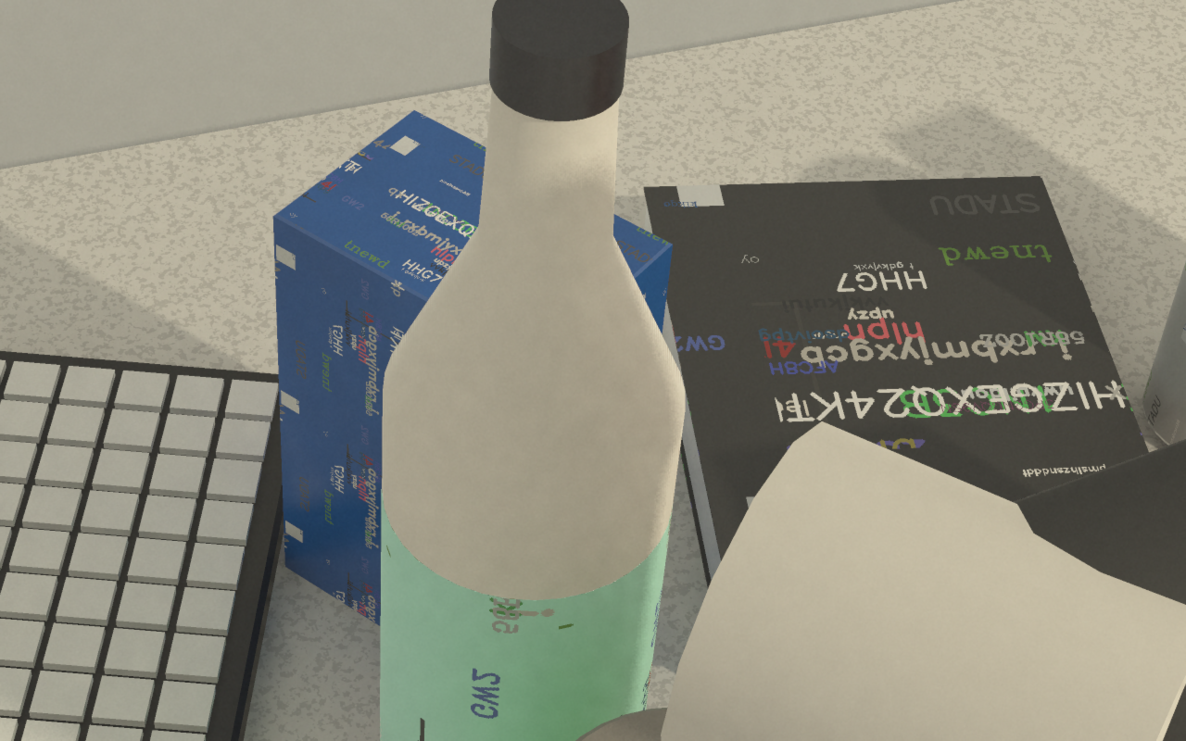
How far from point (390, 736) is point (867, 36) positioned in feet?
1.54

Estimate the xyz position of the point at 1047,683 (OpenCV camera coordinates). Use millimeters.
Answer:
(59, 41, 315)

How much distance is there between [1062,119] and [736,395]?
0.25m

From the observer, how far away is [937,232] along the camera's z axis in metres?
0.91

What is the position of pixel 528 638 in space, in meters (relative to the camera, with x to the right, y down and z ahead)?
(-0.016, 0.068, 0.614)

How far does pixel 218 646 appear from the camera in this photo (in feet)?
2.48

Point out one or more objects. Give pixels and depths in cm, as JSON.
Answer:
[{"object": "bottle", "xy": [530, 424], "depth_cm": 57.1}]

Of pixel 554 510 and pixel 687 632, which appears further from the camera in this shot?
pixel 687 632

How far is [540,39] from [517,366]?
0.09 metres

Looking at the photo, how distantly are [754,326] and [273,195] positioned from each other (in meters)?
0.20

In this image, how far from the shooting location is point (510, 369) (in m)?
0.57

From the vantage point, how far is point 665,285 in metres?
0.71

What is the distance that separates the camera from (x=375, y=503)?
2.449 ft

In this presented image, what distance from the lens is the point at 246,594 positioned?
775 mm

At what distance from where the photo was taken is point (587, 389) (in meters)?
0.57

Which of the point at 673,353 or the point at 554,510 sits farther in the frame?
the point at 673,353

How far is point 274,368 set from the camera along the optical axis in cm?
86.9

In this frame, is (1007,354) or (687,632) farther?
(1007,354)
